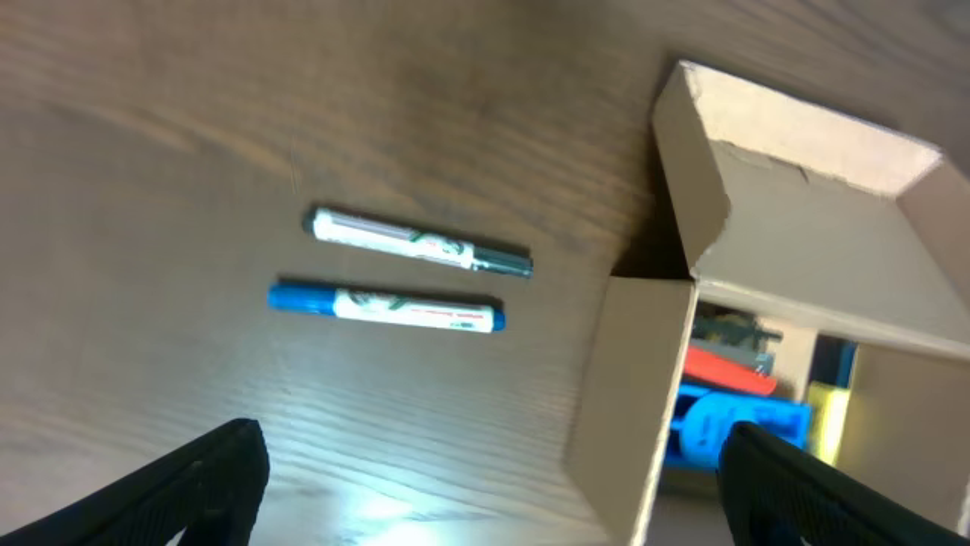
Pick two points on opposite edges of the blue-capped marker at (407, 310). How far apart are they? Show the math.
Real size ≈ 13.8 cm
Endpoints: (268, 294), (503, 322)
Size in pixels = √((503 - 268)² + (322 - 294)²) = 237 px
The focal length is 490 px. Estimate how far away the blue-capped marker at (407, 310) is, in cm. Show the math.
Distance = focal length × real size / size in pixels = 490 × 13.8 / 237 = 28.5 cm
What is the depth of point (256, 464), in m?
0.09
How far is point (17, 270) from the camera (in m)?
0.27
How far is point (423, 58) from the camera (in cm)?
29.9
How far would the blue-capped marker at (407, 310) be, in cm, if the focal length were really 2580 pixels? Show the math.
Distance = focal length × real size / size in pixels = 2580 × 13.8 / 237 = 150.2 cm
